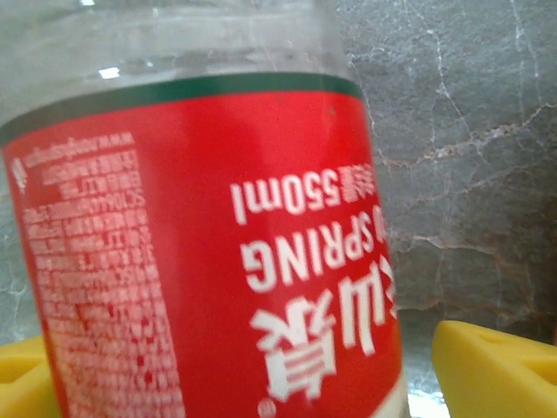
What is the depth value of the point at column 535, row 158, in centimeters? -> 9.6 centimeters.
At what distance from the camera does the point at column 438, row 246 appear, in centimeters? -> 9.9 centimeters.
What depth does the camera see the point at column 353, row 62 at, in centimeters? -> 9.5 centimeters.
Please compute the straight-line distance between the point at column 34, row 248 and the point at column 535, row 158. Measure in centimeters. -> 12.0 centimeters.
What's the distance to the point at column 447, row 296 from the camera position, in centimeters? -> 10.0 centimeters.
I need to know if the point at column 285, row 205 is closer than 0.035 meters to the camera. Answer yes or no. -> No.
